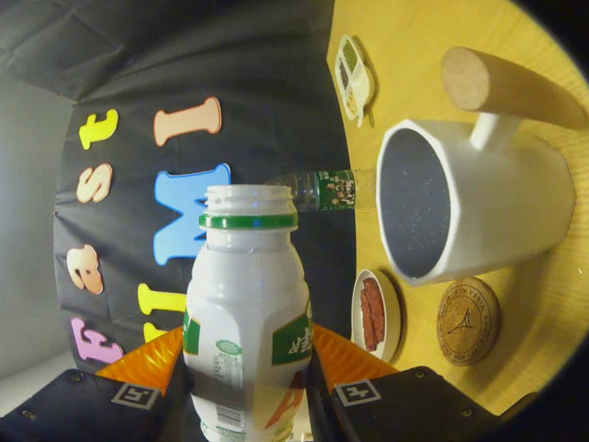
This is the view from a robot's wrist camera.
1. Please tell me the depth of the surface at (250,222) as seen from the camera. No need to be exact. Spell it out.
eighty-eight millimetres
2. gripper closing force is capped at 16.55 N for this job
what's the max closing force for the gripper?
16.55 N
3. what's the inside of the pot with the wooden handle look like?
it's dark grey with little light speckles.
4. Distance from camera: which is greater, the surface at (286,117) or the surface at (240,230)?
the surface at (286,117)
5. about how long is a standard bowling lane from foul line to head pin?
about 60 feet, or 18.3 m
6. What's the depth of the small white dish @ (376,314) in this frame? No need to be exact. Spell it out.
three hundred fifty-six millimetres
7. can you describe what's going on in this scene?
a gripper with orange fingers is holding a white plastic bottle with no cap over a wooden table. on the table there's a pot with a wooden handle, a clear bottle, a divided dish, a small dish with something reddish-brown in it and a round cork-like coaster. colorful letters are stuck on a black cloth behind it all.
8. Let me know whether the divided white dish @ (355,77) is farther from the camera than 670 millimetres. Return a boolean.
false
